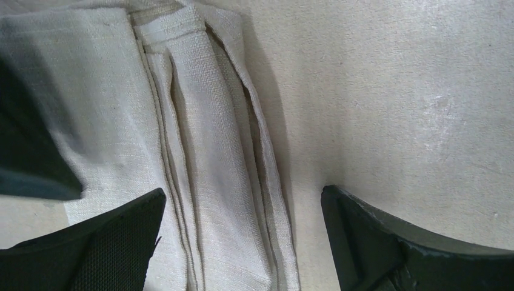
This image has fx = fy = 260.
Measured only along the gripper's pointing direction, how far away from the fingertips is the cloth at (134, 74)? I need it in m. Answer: about 0.047 meters
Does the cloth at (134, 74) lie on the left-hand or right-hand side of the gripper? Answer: left
